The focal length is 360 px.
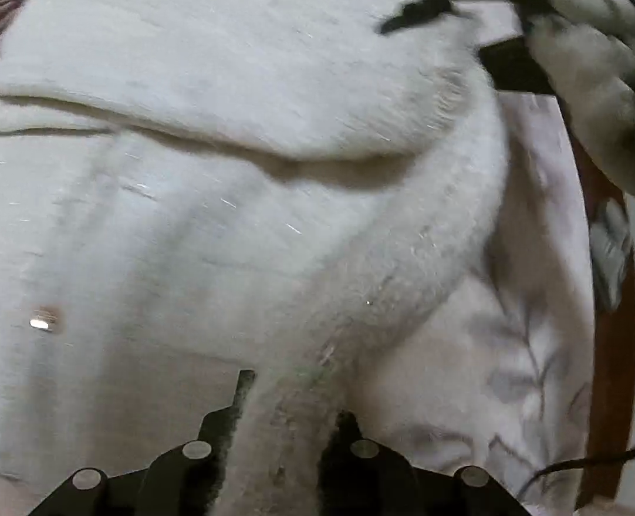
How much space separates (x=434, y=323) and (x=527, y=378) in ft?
0.28

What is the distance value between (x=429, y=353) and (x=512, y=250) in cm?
10.8

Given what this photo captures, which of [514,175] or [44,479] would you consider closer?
[44,479]

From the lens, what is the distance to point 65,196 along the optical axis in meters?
0.19

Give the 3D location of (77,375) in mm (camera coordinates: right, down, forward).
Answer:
(-129, 62, 158)

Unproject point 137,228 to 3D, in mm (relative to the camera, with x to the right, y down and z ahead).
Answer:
(-105, -19, 193)

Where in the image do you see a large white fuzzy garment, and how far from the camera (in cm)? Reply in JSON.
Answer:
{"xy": [168, 239], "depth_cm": 19.4}

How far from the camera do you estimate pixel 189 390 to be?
0.559 feet

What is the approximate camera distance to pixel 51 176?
0.19 m

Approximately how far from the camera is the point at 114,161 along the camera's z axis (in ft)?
0.68

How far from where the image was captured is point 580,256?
258 mm

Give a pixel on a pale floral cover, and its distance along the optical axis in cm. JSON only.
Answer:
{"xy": [526, 374], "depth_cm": 21.1}

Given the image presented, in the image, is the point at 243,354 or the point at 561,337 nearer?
the point at 243,354

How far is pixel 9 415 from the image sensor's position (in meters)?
0.14

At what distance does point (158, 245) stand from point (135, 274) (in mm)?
21

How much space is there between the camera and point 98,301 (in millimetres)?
174

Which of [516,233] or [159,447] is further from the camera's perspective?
[516,233]

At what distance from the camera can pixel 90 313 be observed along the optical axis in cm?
17.0

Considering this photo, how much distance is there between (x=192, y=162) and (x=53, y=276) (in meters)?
0.11
